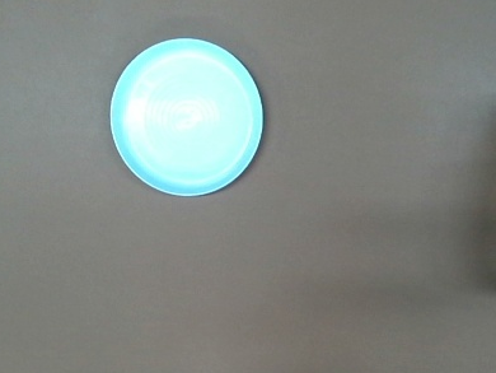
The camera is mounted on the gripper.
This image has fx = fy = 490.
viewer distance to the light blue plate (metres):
0.602
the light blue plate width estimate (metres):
0.184
